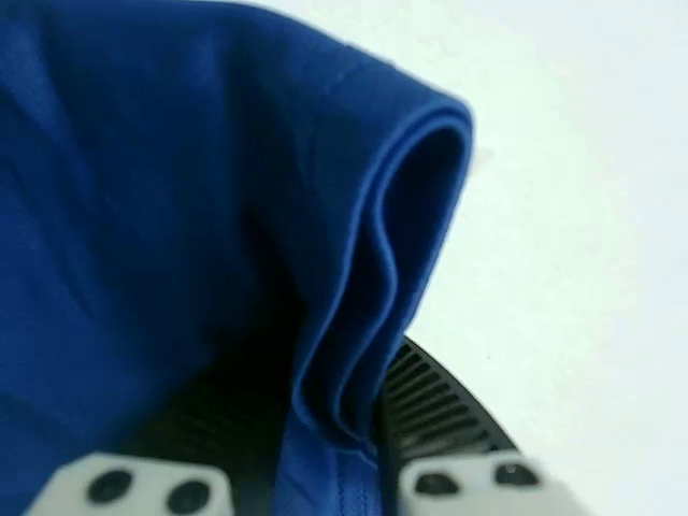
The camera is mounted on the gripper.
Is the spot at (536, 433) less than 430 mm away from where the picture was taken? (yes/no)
yes
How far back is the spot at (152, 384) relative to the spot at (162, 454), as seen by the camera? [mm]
53 mm
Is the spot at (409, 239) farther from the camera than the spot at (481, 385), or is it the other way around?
the spot at (481, 385)
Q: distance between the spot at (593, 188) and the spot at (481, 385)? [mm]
87 mm
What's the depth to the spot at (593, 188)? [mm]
187 mm
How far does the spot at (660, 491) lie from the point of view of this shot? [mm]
194 mm
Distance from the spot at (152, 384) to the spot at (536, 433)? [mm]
133 mm
